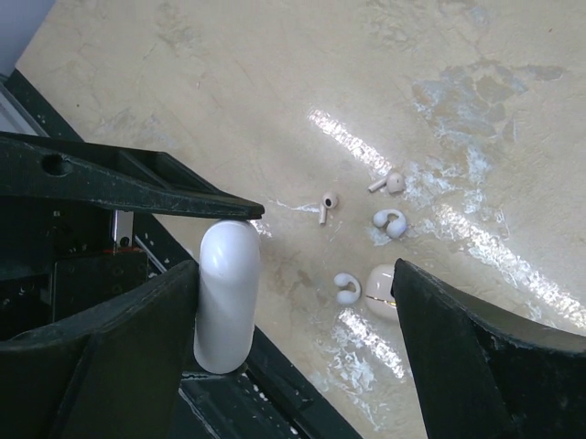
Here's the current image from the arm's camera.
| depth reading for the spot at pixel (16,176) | 12.9 cm. |
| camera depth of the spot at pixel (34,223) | 15.4 cm. |
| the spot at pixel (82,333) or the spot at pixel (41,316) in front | The spot at pixel (82,333). |
